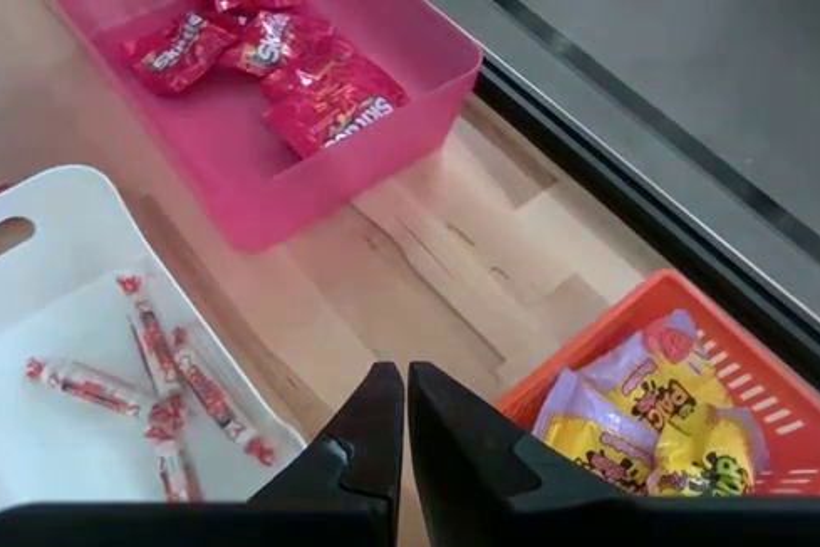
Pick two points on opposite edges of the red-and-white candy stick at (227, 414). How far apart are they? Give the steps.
True size ~ 8.3 cm
Edge pixels: (173, 339), (266, 466)
Apparent size = sqrt((266 - 173)**2 + (466 - 339)**2) = 157 px
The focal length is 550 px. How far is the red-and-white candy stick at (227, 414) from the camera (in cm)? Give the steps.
Depth = focal length * true size / apparent size = 550 * 8.3 / 157 = 29.1 cm
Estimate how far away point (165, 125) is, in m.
0.367
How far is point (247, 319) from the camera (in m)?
0.309
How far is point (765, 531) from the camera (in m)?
0.036
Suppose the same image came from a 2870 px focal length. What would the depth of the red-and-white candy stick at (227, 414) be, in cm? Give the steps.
Depth = focal length * true size / apparent size = 2870 * 8.3 / 157 = 151.7 cm
